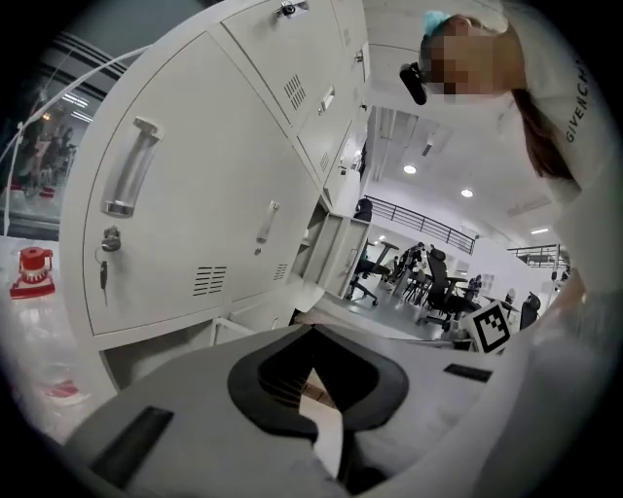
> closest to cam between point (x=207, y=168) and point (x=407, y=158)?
point (x=207, y=168)
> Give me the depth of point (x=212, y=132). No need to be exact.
~15 centimeters
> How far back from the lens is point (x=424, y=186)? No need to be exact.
~514 centimeters
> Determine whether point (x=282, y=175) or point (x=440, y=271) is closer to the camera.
point (x=282, y=175)
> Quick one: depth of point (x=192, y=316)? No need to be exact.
~23 centimeters
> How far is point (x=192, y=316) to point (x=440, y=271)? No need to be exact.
~233 centimeters
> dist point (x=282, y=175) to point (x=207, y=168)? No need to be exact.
~20 centimeters
